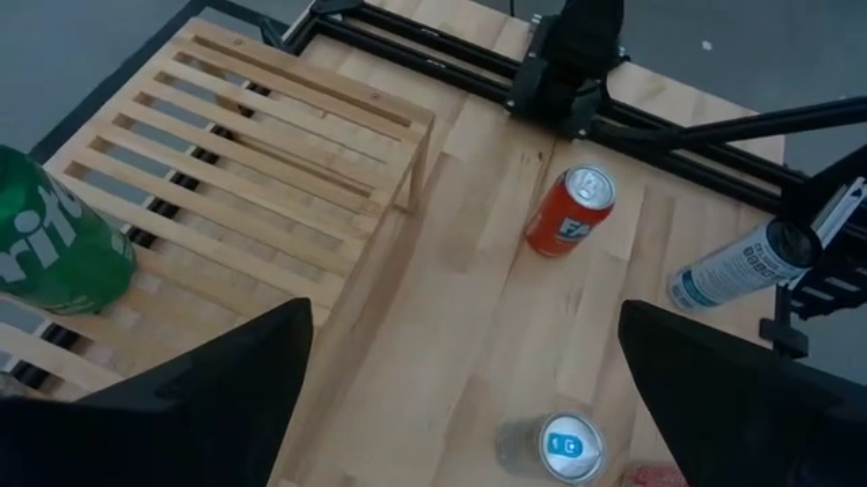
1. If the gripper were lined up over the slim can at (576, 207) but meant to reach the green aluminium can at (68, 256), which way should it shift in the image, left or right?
left
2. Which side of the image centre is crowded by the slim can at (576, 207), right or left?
right
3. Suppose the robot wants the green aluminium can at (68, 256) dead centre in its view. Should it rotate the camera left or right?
left
